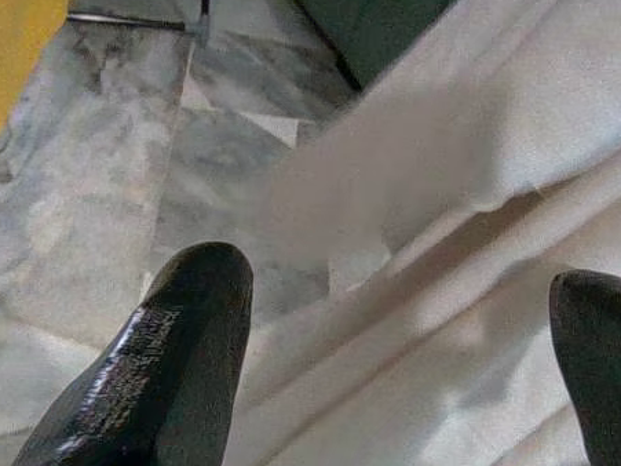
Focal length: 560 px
How far away from the viewer does the point at (x=59, y=366) sit? Use a full sentence.
Seen from the camera, the point at (x=59, y=366) lies at a depth of 745 millimeters.

Which of the point at (x=612, y=281) or the point at (x=150, y=186) is the shorter distance from the camera? Use a full sentence.
Between the point at (x=612, y=281) and the point at (x=150, y=186), the lens is nearest to the point at (x=612, y=281).

i need the depth for the point at (x=207, y=184)
Use a full sentence.
From the lens, the point at (x=207, y=184) is about 1016 millimeters away.

Distance from camera: which is greater, the point at (x=84, y=58) or the point at (x=599, y=419)? Use a full sentence.
Between the point at (x=84, y=58) and the point at (x=599, y=419), the greater distance from the camera belongs to the point at (x=84, y=58).

Say the depth of the point at (x=219, y=399). Use a full sentence.
Looking through the camera, the point at (x=219, y=399) is about 74 millimeters away.

